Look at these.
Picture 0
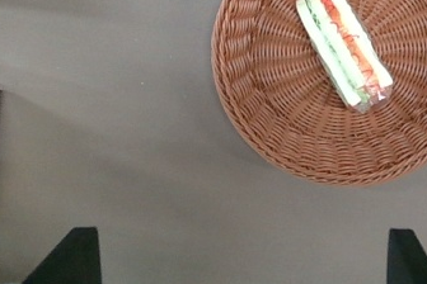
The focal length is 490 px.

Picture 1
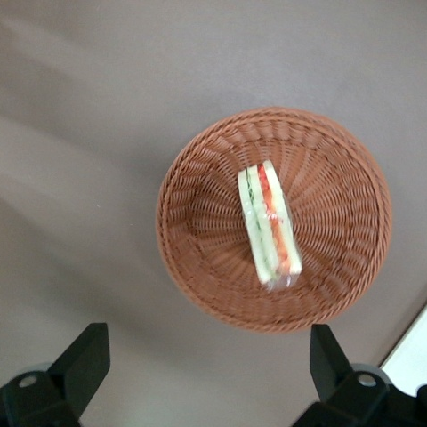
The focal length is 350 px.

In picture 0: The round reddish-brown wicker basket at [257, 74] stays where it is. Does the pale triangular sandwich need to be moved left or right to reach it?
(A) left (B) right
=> A
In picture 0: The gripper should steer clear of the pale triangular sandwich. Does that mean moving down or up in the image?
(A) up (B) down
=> B
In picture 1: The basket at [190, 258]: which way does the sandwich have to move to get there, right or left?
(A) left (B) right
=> A
